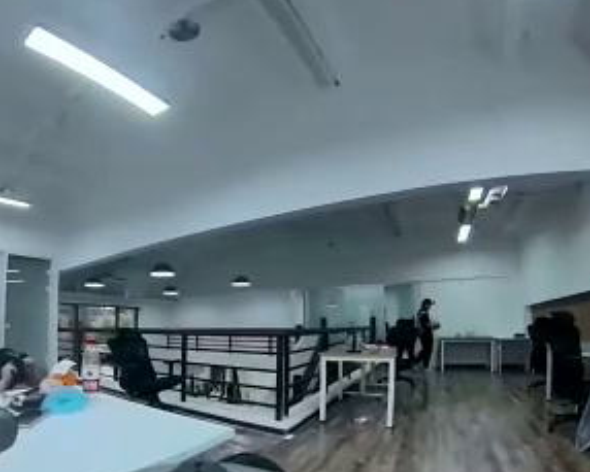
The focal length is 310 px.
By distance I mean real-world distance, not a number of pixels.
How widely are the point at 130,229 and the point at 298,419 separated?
12.181ft

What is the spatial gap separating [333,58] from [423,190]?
157.0 centimetres

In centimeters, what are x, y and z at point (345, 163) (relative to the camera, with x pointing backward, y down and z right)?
(-333.6, -73.2, 52.0)

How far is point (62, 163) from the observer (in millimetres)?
4423

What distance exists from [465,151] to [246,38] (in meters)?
2.258

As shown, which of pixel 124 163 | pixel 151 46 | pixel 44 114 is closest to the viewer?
pixel 151 46

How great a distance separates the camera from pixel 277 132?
3.726 meters

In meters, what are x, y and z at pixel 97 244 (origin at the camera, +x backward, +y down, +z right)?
(-4.784, 0.015, -3.412)

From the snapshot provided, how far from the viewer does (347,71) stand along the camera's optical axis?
11.192 feet

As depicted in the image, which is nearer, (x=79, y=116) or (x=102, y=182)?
(x=79, y=116)

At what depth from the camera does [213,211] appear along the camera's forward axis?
12.788 ft

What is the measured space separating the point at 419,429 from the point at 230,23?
440.9 centimetres

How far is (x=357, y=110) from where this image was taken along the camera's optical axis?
11.142 feet

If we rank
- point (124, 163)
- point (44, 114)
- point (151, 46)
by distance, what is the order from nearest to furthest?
point (151, 46)
point (44, 114)
point (124, 163)

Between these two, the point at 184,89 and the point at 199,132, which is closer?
the point at 184,89

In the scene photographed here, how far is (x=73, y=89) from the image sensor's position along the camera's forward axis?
3.241 meters

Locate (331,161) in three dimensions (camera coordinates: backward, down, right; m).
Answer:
(-3.402, -0.769, 0.383)

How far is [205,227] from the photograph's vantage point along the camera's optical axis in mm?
3892

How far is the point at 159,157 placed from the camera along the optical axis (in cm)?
442.2

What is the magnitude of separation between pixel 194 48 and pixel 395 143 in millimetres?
2178

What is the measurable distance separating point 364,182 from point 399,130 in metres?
0.618

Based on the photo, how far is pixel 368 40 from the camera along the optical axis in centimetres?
303.7
